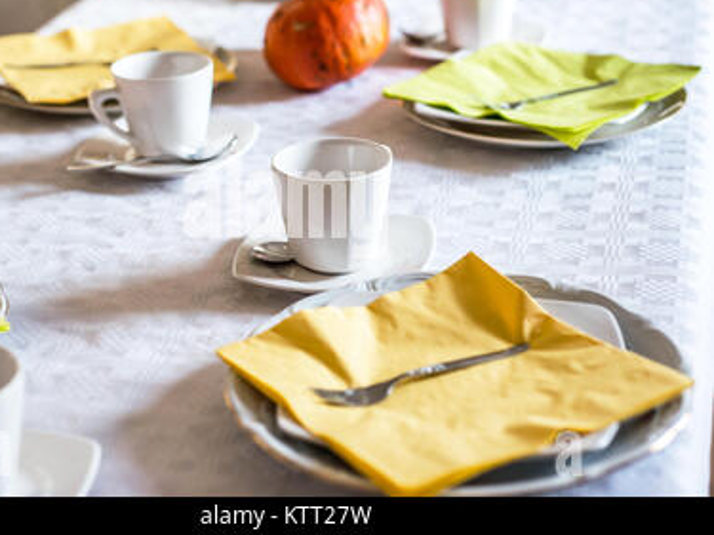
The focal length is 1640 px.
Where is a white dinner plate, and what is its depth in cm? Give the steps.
Position in the image: (507, 475)
Edges: (229, 406), (690, 398)
Span in pixels = √((690 − 229)² + (406 − 398)²) = 461 px
True span ≈ 25.1 cm
Distance from the camera = focal length × true span / span in pixels = 1640 × 25.1 / 461 = 89.3 cm
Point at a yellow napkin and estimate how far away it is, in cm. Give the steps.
Position in the image: (448, 402)
Edges: (219, 353), (692, 383)
Span in pixels = √((692 − 219)² + (383 − 353)²) = 474 px
True span ≈ 27.1 cm
Distance from the camera = focal length × true span / span in pixels = 1640 × 27.1 / 474 = 93.8 cm
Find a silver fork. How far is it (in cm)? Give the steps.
Position in the image: (408, 376)
Edges: (322, 398), (528, 345)
Span in pixels = √((528 − 322)² + (398 − 345)²) = 213 px
True span ≈ 12.2 cm
Distance from the camera = focal length × true span / span in pixels = 1640 × 12.2 / 213 = 93.9 cm
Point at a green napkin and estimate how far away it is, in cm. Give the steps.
Position in the image: (541, 80)
Edges: (389, 88), (678, 88)
Span in pixels = 678 − 389 = 289 px
True span ≈ 24.5 cm
Distance from the camera = focal length × true span / span in pixels = 1640 × 24.5 / 289 = 139.0 cm
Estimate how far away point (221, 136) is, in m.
1.358
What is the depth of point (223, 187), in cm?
128.3
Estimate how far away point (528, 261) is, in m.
1.119
